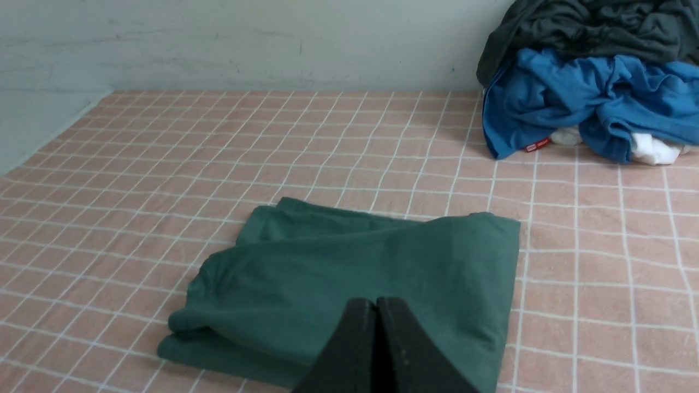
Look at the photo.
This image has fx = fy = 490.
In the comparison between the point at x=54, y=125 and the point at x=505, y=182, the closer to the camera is the point at x=505, y=182.
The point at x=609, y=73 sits 22.8 in from the camera.
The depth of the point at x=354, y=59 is 33.6 in.
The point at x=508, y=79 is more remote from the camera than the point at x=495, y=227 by 5.9 in.
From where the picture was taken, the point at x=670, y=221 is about 21.0 in away.
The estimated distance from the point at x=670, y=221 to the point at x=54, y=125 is 43.3 in.
